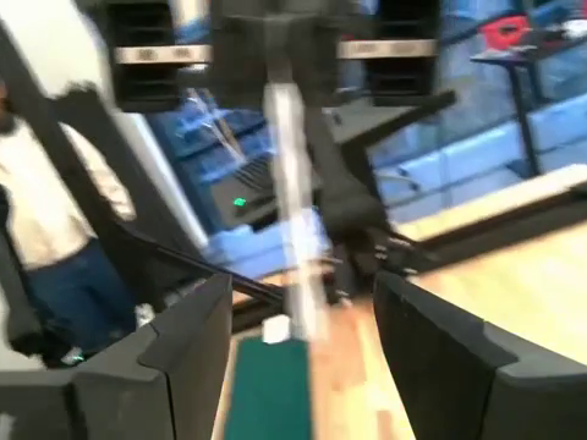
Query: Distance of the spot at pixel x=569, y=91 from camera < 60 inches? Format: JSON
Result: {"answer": false}
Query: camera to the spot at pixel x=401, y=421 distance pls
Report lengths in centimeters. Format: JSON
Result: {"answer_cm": 41.0}
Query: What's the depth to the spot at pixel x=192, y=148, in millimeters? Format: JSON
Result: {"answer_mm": 3700}
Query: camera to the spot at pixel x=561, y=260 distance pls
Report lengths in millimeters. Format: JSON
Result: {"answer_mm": 529}
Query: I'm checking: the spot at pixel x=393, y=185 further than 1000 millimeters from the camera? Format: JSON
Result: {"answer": true}
